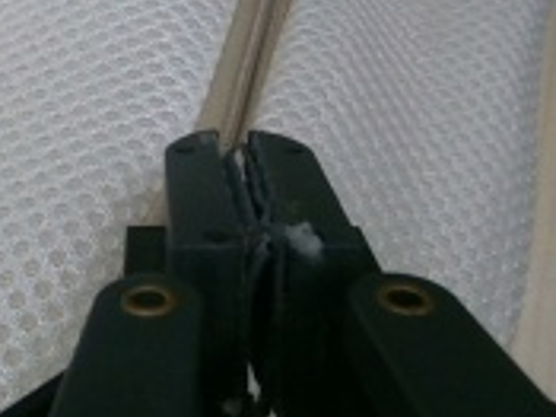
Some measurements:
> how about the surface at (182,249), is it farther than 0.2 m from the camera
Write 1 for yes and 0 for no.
0
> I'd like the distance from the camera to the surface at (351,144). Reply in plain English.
About 0.155 m from the camera.
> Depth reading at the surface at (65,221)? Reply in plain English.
Depth: 0.132 m.
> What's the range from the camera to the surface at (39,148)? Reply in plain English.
Depth: 0.140 m.
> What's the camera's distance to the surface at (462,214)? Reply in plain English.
0.152 m.
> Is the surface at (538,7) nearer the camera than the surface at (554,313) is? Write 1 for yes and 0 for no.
0
